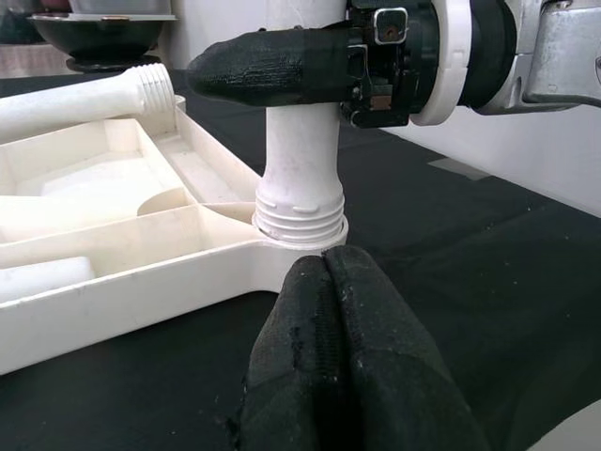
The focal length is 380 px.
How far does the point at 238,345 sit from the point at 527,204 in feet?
1.04

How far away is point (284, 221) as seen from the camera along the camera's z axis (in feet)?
0.67

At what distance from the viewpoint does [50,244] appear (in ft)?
0.66

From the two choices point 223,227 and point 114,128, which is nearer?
point 223,227

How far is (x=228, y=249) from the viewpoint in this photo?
0.680 ft

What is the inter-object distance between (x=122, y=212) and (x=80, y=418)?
110mm

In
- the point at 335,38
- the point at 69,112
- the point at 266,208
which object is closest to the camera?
the point at 335,38

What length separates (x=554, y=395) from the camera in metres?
0.20

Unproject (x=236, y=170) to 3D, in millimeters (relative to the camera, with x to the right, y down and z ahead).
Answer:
(-56, -49, 324)

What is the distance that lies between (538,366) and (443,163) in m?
0.29

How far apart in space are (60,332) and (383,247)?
0.21 m

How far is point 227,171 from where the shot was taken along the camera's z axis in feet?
1.12

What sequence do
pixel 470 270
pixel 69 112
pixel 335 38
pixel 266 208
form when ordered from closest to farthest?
pixel 335 38, pixel 266 208, pixel 470 270, pixel 69 112

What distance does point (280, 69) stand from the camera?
14.8cm

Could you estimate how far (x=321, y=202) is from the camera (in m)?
0.20

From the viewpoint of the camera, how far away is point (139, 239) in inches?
8.56

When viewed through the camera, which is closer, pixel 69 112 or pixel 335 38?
pixel 335 38

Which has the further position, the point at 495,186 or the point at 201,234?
the point at 495,186

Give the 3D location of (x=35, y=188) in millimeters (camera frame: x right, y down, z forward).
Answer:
(-231, -34, 328)

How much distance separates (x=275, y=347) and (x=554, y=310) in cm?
25.1

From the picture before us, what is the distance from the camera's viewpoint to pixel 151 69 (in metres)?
0.38

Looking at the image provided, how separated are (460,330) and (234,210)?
6.13 inches

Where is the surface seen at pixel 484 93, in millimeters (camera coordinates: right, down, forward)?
(81, -60, 167)
